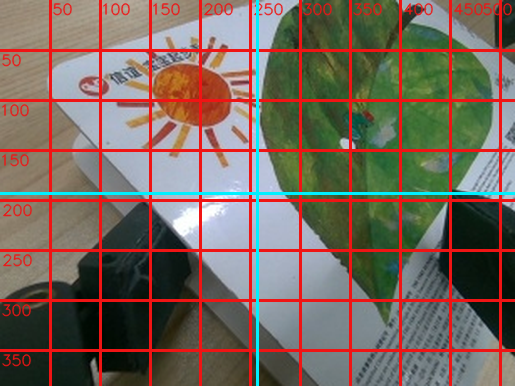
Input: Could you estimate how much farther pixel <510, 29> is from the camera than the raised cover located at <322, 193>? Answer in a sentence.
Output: Depth-wise, pixel <510, 29> exceeds the raised cover located at <322, 193> by 8.9 cm.
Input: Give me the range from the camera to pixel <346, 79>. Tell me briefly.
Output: Pixel <346, 79> appears at a camera distance of 13.2 cm.
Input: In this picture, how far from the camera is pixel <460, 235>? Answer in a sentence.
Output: From the viewpoint of this photo, pixel <460, 235> is 8.4 cm away.
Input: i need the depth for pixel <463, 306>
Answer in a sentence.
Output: Seen from the camera, pixel <463, 306> lies at a depth of 9.0 cm.
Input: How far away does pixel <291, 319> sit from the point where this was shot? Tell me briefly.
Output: Pixel <291, 319> sits 7.5 cm from the camera.
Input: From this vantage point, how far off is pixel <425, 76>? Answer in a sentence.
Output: Relative to the camera, pixel <425, 76> sits at a depth of 14.8 cm.
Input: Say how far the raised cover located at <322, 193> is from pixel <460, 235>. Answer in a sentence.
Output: The segment joining the raised cover located at <322, 193> and pixel <460, 235> has a length of 3.4 cm.
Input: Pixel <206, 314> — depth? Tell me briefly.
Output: From the lens, pixel <206, 314> is about 11.1 cm away.
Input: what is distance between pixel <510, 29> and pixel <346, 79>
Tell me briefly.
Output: From pixel <510, 29> to pixel <346, 79> it is 11.7 cm.
